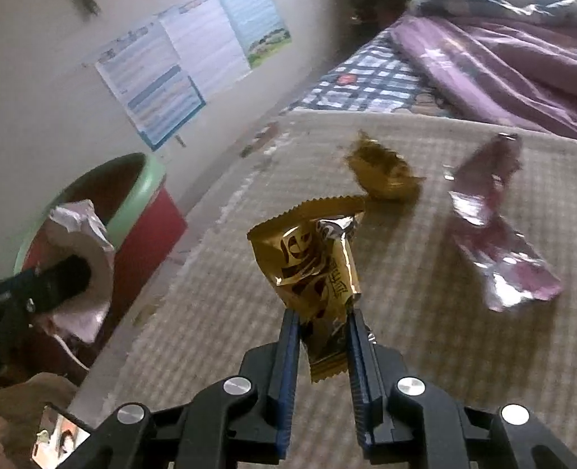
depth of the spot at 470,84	837 mm
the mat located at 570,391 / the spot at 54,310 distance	273 mm
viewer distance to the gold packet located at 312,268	122 mm
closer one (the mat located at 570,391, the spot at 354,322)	The spot at 354,322
